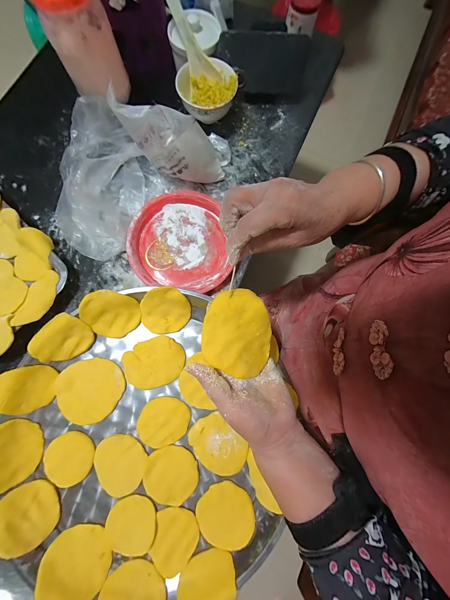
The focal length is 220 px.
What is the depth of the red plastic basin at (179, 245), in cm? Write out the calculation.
Opposite edges: (126, 243), (225, 243)
Physical span ≈ 17.7 cm
Span in the image = 225 - 126 = 99 px
Distance = focal length * physical span / span in the image = 220 * 17.7 / 99 = 39.3 cm
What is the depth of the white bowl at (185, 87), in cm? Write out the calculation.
Opposite edges: (210, 57), (209, 124)
Physical span ≈ 13.2 cm
Span in the image = sqrt((210 - 209)^2 + (124 - 57)^2) = 67 px
Distance = focal length * physical span / span in the image = 220 * 13.2 / 67 = 43.3 cm
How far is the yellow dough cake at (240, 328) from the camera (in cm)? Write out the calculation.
Opposite edges: (236, 289), (236, 378)
Physical span ≈ 9.6 cm
Span in the image = 378 - 289 = 89 px
Distance = focal length * physical span / span in the image = 220 * 9.6 / 89 = 23.7 cm
